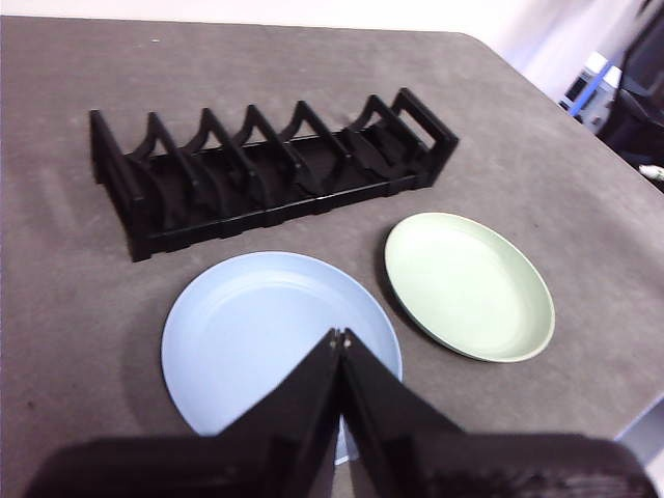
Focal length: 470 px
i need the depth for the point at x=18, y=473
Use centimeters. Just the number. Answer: 29.8
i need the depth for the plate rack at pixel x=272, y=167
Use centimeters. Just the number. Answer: 52.7
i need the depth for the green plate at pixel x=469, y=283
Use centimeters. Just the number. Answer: 54.1
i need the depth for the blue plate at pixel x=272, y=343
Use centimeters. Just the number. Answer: 41.5
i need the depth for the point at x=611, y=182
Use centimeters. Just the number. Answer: 82.3
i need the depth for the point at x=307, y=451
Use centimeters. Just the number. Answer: 8.2
